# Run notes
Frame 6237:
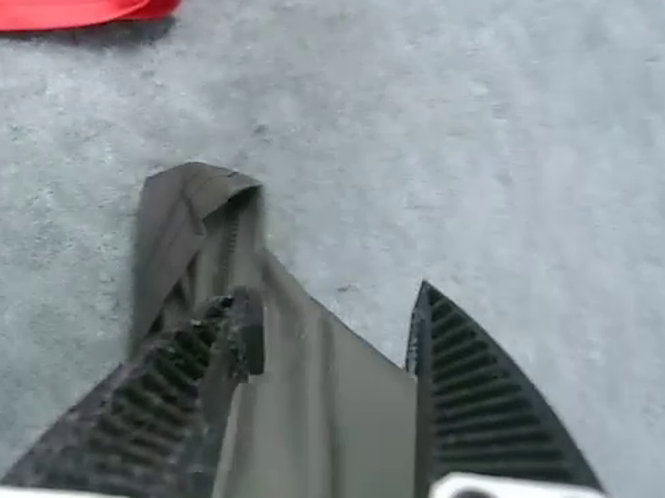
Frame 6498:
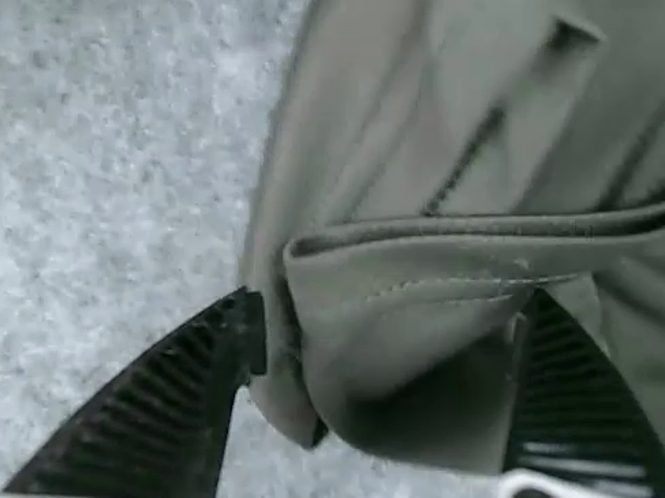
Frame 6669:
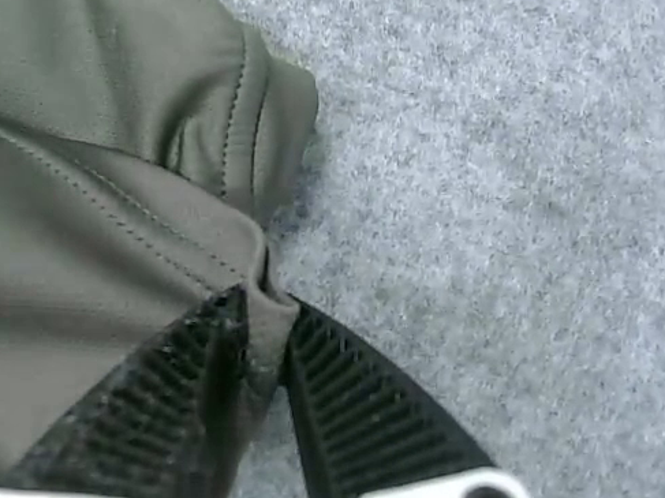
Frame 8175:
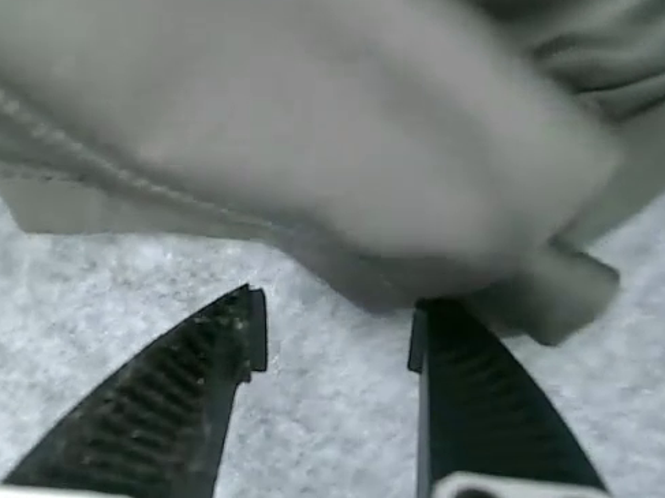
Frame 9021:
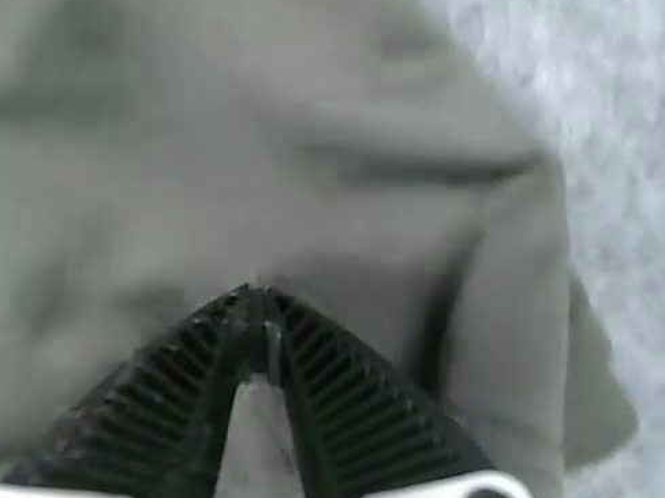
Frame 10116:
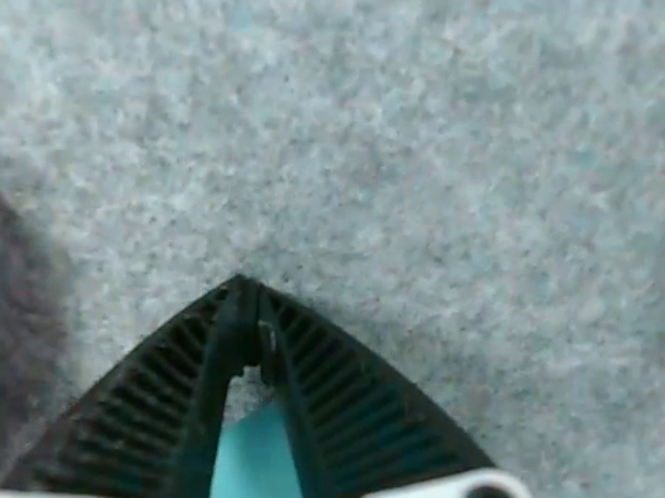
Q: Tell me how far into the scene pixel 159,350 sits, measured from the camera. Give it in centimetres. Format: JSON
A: {"estimate_cm": 10.5}
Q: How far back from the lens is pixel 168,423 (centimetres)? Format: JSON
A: {"estimate_cm": 9.2}
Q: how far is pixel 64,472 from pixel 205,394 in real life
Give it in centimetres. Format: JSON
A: {"estimate_cm": 2.4}
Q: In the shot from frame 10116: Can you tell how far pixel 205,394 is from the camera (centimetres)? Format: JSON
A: {"estimate_cm": 10.1}
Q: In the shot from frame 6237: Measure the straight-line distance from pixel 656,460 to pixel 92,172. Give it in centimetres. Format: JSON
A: {"estimate_cm": 30.5}
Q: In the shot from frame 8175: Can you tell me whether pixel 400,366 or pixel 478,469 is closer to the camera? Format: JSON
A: {"estimate": "pixel 478,469"}
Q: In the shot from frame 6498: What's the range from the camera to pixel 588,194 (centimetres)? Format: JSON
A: {"estimate_cm": 12.2}
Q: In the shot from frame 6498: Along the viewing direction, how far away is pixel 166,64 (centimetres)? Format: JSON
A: {"estimate_cm": 12.1}
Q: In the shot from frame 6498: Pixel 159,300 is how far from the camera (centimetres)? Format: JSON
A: {"estimate_cm": 14.8}
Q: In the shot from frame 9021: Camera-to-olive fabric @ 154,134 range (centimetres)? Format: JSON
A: {"estimate_cm": 12.8}
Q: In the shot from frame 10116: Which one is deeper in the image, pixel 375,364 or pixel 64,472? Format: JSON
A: {"estimate": "pixel 375,364"}
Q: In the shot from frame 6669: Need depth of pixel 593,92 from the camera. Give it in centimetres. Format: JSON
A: {"estimate_cm": 20.4}
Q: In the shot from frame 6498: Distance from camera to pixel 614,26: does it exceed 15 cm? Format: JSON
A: {"estimate": false}
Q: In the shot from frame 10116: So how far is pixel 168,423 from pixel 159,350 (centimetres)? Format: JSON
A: {"estimate_cm": 1.7}
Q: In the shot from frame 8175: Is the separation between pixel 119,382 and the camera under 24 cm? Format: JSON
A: {"estimate": true}
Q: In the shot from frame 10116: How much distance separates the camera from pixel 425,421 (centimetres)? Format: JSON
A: {"estimate_cm": 9.3}
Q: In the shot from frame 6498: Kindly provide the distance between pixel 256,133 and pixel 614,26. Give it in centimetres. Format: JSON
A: {"estimate_cm": 6.9}
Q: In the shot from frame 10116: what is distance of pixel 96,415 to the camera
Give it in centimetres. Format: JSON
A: {"estimate_cm": 9.2}
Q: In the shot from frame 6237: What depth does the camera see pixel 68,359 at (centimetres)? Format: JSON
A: {"estimate_cm": 24.8}
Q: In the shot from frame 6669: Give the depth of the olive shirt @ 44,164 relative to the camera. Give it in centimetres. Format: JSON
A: {"estimate_cm": 15.0}
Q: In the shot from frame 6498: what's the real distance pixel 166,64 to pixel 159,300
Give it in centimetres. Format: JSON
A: {"estimate_cm": 5.7}
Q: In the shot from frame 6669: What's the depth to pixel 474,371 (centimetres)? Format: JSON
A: {"estimate_cm": 18.4}
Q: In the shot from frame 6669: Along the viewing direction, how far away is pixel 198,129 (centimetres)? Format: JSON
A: {"estimate_cm": 15.9}
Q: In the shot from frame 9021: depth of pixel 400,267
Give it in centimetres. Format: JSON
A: {"estimate_cm": 14.3}
